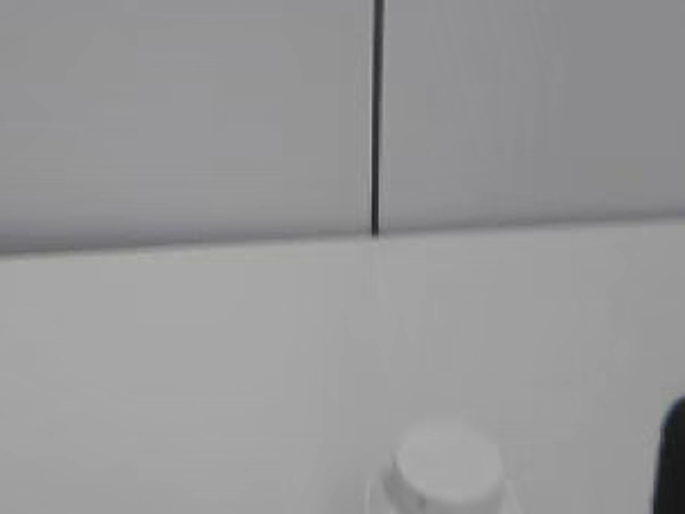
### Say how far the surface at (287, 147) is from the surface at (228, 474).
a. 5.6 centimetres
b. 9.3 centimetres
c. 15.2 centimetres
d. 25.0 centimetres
d

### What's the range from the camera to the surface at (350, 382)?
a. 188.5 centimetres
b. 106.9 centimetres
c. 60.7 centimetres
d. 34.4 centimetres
c

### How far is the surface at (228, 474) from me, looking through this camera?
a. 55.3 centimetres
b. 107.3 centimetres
a

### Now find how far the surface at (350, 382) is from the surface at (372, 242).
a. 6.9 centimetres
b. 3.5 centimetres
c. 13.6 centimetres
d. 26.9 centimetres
c

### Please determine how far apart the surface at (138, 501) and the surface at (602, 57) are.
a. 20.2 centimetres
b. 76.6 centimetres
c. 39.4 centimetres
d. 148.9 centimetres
c

